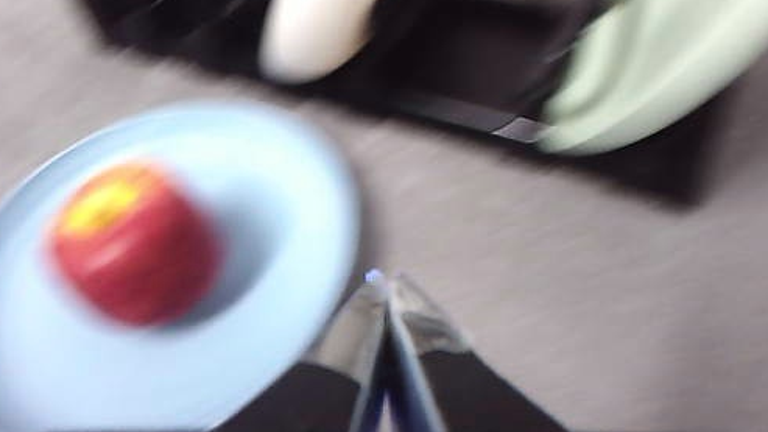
When the apple is moved to the blue plate at (284, 212), does it go right or left in the photo?
right
With an aperture of 3cm, is the gripper too narrow for the apple? Return a boolean.
true
